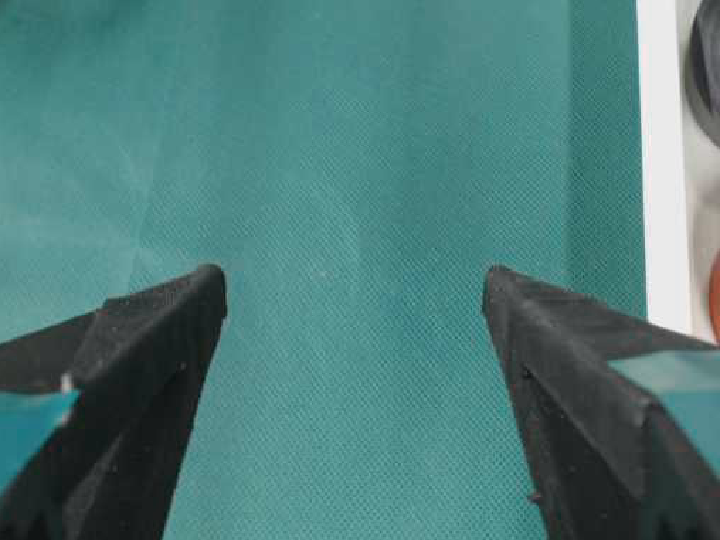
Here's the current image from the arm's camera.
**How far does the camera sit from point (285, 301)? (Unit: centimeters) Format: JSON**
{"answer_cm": 27.1}

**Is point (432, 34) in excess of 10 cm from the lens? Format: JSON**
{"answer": true}

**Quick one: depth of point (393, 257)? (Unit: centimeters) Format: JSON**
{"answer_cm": 27.5}

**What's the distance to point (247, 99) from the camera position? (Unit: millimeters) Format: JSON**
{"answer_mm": 295}

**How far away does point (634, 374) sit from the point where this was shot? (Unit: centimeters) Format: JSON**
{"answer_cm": 9.8}

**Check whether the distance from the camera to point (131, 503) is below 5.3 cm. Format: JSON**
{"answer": false}

